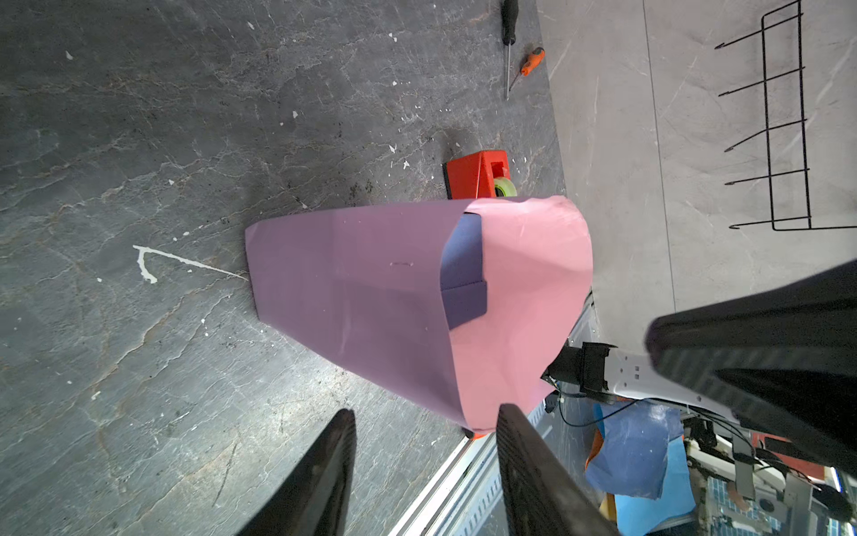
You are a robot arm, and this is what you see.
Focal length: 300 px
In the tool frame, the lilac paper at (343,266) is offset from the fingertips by 3.6 centimetres left, 2.2 centimetres up and 5.8 centimetres forward.
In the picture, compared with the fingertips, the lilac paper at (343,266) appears higher.
